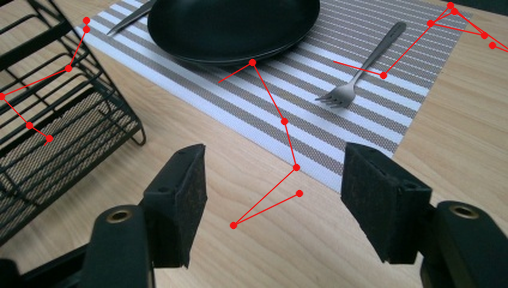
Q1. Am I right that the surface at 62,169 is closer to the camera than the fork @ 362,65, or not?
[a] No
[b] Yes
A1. [b] Yes

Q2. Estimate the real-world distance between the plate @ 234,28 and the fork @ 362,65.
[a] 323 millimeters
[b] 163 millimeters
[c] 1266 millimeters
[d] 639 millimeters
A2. [b] 163 millimeters

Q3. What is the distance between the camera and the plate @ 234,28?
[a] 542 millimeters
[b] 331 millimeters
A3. [b] 331 millimeters

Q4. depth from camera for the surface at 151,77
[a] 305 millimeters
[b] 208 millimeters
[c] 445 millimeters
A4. [a] 305 millimeters

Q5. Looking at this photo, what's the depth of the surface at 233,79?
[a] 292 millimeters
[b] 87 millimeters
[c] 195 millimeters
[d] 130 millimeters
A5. [a] 292 millimeters

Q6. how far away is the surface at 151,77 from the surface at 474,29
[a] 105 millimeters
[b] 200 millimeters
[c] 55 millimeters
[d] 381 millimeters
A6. [d] 381 millimeters

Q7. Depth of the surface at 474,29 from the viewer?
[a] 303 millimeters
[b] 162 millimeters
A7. [a] 303 millimeters

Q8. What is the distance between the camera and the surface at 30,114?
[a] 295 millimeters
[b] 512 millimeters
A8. [a] 295 millimeters

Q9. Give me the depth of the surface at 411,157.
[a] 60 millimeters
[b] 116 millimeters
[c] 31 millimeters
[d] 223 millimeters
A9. [d] 223 millimeters

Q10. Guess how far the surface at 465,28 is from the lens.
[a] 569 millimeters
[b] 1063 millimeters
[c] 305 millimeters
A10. [c] 305 millimeters

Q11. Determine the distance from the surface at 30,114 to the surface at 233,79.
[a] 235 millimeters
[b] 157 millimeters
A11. [a] 235 millimeters

